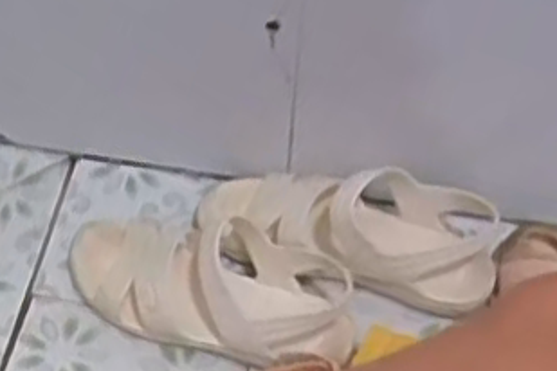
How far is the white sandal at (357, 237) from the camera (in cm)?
85.0
